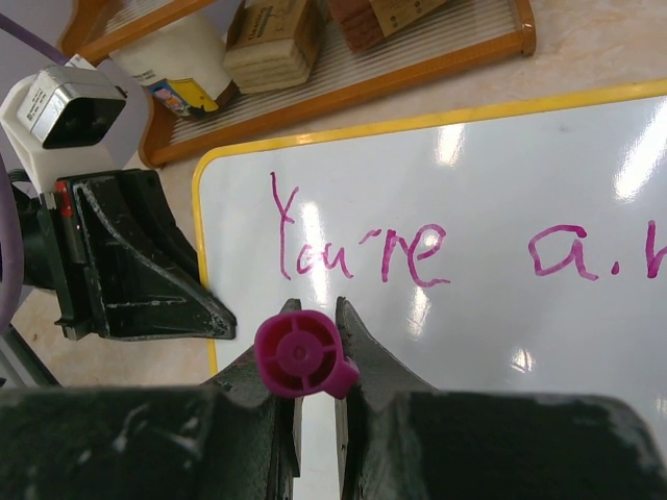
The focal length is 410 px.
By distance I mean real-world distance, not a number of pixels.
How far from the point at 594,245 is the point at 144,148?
547 millimetres

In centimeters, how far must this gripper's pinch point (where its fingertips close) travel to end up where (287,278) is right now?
8.1

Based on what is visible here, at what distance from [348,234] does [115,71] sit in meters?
0.59

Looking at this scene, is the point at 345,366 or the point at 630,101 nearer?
the point at 345,366

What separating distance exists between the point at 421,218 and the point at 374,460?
0.465 ft

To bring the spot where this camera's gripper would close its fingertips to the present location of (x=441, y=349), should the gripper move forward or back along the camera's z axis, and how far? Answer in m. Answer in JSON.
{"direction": "forward", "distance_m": 0.039}

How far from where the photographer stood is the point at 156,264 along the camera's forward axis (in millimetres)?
242

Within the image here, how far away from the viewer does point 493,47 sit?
39.3 cm

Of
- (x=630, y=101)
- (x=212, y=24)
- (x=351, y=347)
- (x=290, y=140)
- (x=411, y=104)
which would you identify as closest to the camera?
(x=351, y=347)

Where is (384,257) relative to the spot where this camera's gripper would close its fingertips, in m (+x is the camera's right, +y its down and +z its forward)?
(0.028, -0.018, 0.047)

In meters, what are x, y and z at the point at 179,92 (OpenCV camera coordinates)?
(-0.194, -0.204, 0.513)

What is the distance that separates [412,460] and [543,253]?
15.0 centimetres

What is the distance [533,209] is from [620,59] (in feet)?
0.98

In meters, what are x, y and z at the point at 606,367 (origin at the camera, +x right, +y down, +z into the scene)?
(0.106, 0.044, 0.157)

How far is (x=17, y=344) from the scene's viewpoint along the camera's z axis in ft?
1.75

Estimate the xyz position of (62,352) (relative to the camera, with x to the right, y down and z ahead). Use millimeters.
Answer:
(-328, 120, 488)

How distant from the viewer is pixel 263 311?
23.8cm

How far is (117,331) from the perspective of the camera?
0.25 meters

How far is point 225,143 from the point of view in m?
0.52

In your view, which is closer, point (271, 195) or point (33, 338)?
point (271, 195)

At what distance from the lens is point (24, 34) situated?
227mm

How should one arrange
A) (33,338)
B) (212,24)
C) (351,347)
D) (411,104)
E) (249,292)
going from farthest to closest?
(33,338) → (212,24) → (411,104) → (249,292) → (351,347)

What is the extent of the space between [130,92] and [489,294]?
2.122 feet

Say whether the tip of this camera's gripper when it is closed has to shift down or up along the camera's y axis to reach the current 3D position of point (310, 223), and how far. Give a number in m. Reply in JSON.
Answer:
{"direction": "up", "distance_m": 0.036}

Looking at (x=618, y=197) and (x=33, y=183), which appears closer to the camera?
(x=618, y=197)

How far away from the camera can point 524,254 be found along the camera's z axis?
0.544 feet

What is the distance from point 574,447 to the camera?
0.03 meters
